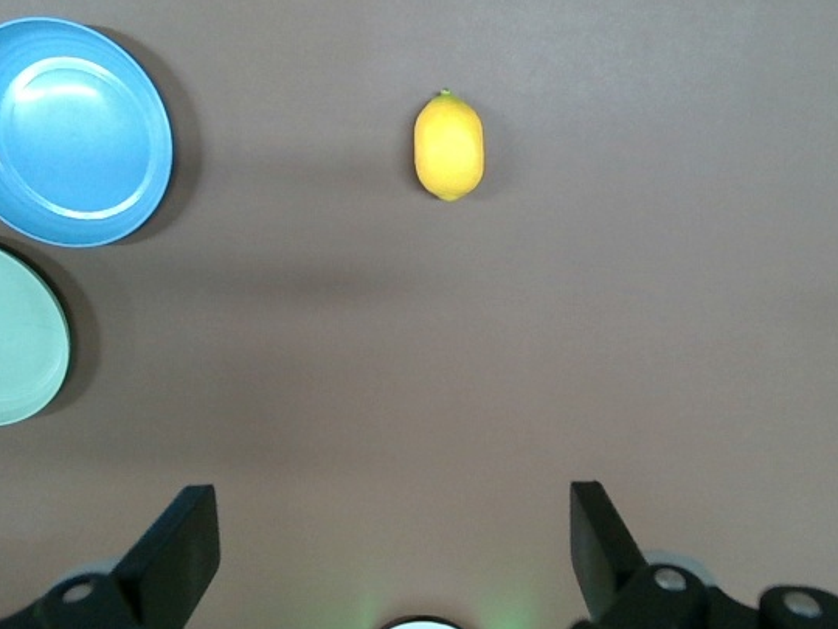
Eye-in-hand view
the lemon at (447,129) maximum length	92 millimeters.
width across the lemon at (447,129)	56 millimeters.
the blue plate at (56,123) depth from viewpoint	535 millimeters.
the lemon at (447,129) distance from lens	481 millimeters.
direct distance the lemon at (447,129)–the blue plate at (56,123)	355 millimeters.
